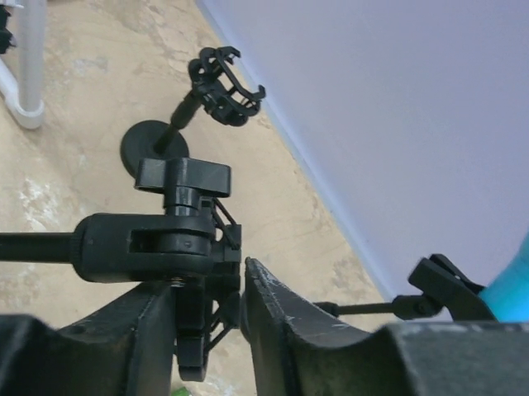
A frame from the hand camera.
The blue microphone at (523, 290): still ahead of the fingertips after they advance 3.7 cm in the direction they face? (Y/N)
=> Y
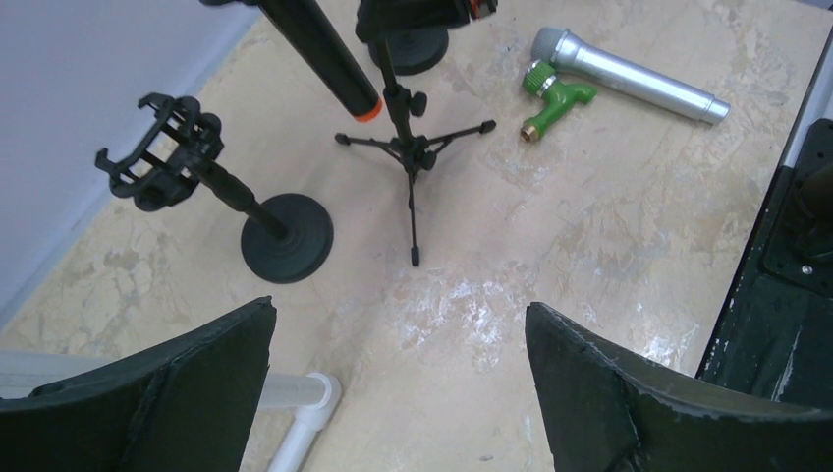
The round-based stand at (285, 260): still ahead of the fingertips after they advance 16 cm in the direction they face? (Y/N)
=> Y
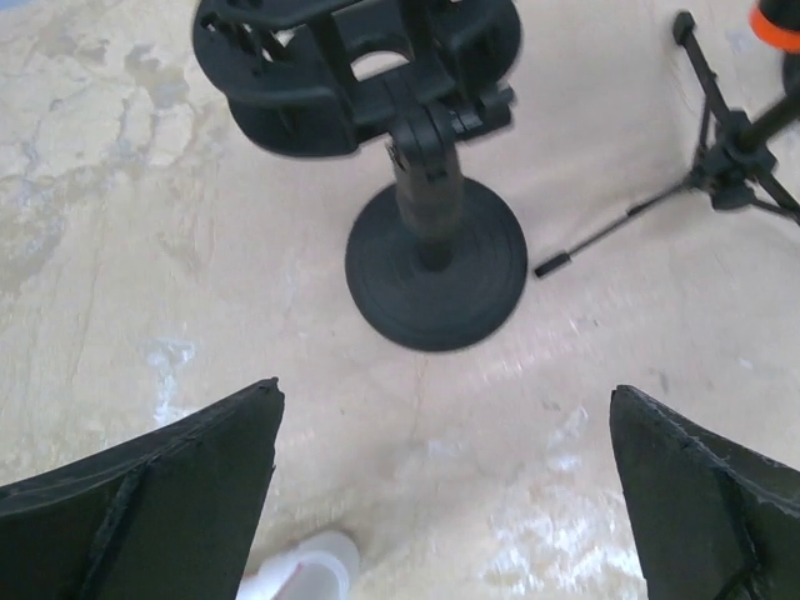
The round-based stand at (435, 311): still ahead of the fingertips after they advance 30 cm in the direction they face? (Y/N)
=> N
